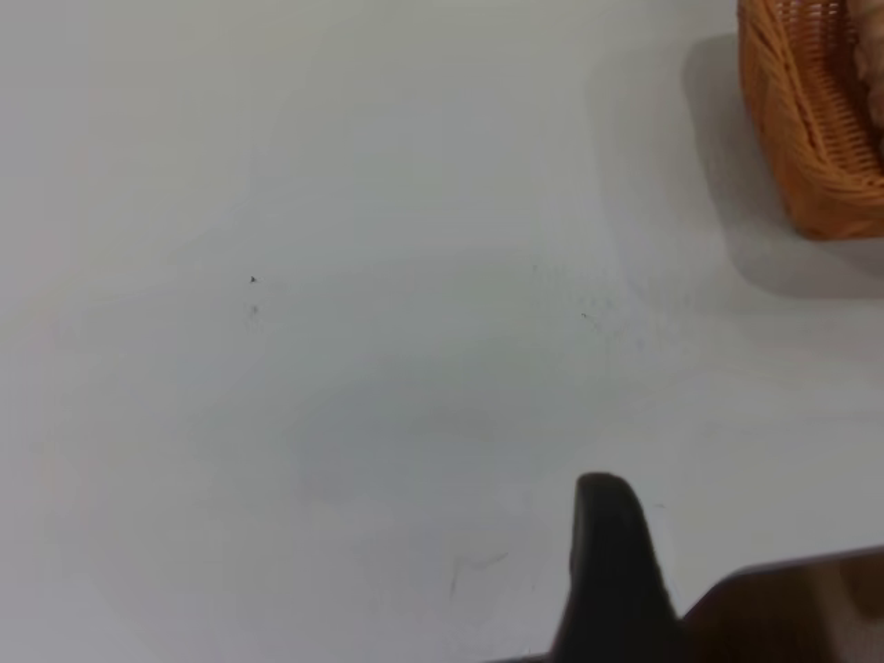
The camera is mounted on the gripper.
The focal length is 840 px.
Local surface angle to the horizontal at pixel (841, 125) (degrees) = 4
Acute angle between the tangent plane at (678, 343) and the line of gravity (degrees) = 90
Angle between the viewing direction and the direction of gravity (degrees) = 28
